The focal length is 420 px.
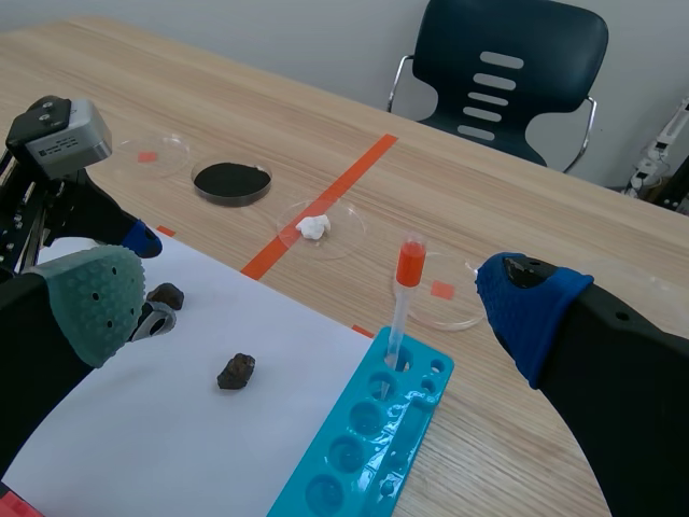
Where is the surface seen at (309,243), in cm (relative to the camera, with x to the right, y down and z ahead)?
(-4.2, -1.2, 42.6)

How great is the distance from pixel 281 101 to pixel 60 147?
44.6 cm

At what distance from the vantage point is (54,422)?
0.915 feet

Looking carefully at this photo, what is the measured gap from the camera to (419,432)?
271 mm

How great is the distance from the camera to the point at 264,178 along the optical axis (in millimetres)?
490

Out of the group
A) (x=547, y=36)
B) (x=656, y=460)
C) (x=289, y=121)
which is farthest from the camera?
(x=547, y=36)

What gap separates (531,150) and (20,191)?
1236 mm

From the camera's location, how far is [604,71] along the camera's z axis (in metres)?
1.132

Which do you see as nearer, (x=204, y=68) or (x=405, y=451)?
(x=405, y=451)

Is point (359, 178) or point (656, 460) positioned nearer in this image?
point (656, 460)

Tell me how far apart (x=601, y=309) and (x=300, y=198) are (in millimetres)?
418

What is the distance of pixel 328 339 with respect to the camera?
351 mm

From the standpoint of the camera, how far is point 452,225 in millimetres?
475

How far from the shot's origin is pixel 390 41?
4.149ft

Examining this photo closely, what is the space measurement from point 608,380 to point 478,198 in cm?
46.4

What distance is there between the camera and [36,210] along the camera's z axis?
0.244m

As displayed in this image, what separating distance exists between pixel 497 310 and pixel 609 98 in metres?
1.351

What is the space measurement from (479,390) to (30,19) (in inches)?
54.74

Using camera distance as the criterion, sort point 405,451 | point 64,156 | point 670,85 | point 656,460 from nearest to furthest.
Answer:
point 656,460 < point 64,156 < point 405,451 < point 670,85

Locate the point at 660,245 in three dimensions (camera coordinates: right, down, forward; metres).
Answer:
(0.366, -0.013, 0.493)

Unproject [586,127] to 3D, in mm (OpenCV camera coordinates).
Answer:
(701, -384, 1245)

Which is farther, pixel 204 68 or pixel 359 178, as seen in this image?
pixel 204 68

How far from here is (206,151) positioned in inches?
20.38
